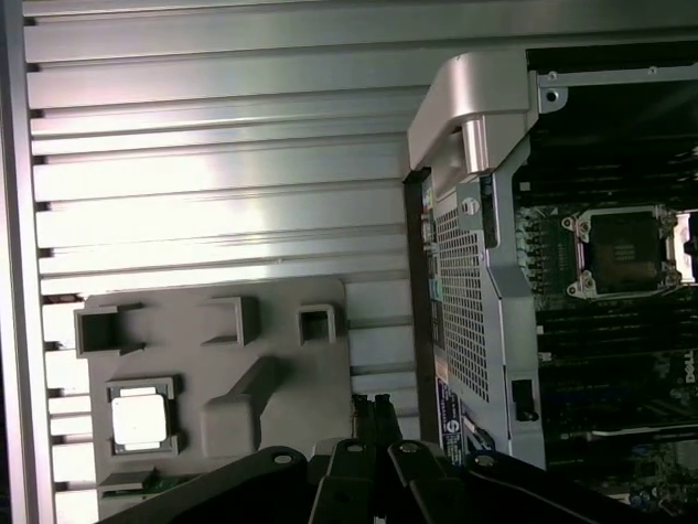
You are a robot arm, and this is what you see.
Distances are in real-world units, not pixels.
| dist point [208, 142] to point [420, 467] | 33.8 cm |
| the cpu at [139, 419] depth (from camera) | 34.6 cm |
| range to point [382, 175] | 37.6 cm |
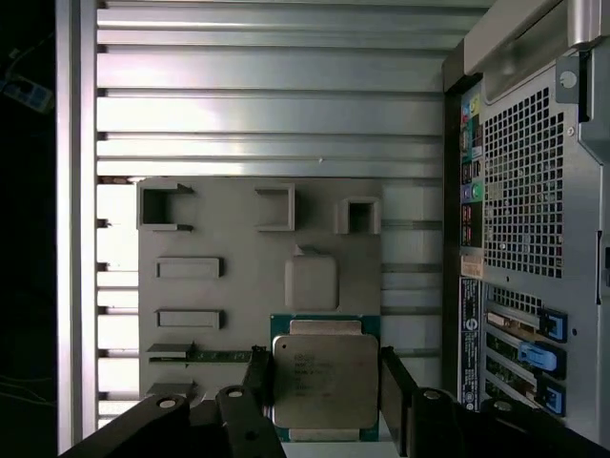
| dist the cpu at [326, 391] to the grey slotted fixture plate at [243, 285] | 20.0 cm |
| point [593, 354] depth (from camera) | 18.3 cm |
| range to the cpu at [326, 391] | 14.9 cm |
